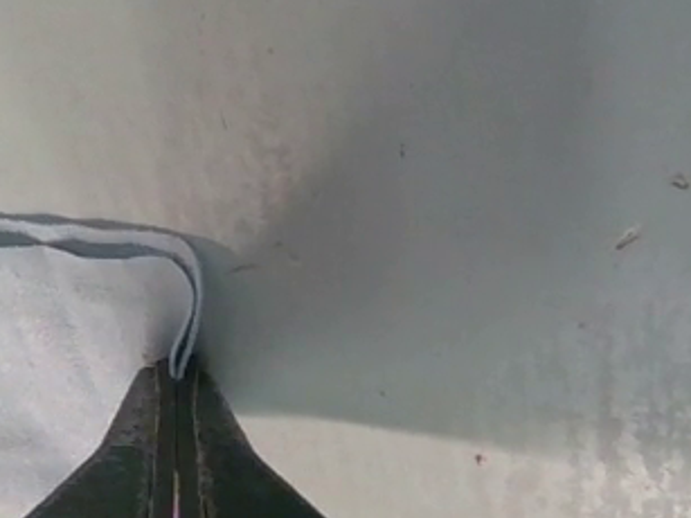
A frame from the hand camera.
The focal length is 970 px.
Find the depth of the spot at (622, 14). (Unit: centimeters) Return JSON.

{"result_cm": 9.5}

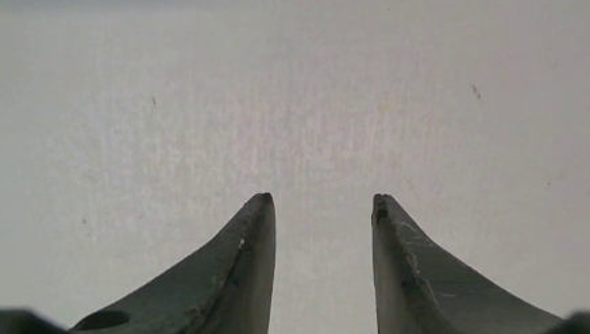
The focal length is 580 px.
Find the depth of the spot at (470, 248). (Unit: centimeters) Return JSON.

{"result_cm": 28.7}

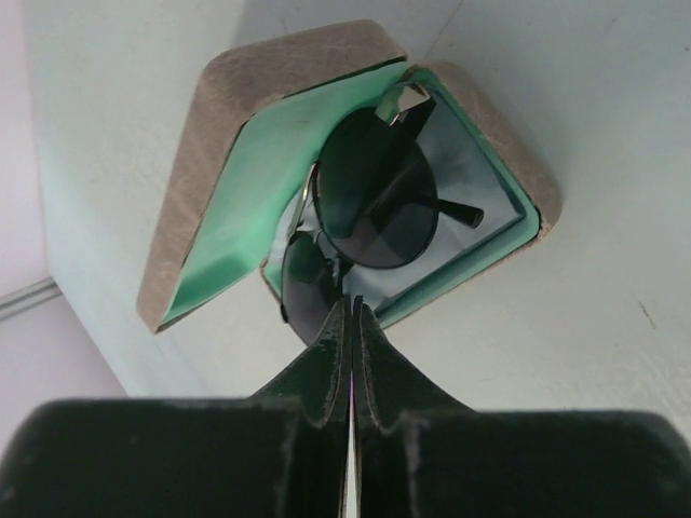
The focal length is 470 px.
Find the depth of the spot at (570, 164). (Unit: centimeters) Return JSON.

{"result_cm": 13.7}

